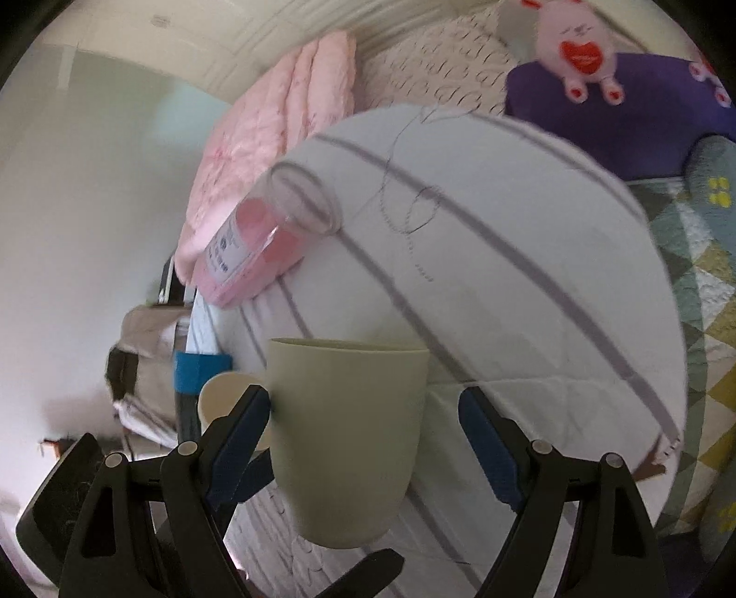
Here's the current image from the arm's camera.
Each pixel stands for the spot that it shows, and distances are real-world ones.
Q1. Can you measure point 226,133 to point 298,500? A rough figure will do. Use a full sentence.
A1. A string stretched from point 226,133 to point 298,500 would measure 142 centimeters.

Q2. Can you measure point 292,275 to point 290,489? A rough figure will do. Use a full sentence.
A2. A string stretched from point 292,275 to point 290,489 would measure 17 centimeters.

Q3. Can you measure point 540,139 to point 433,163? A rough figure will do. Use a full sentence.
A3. A string stretched from point 540,139 to point 433,163 would measure 7 centimeters.

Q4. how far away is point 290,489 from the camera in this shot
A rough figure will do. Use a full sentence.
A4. Point 290,489 has a depth from the camera of 10 centimeters.

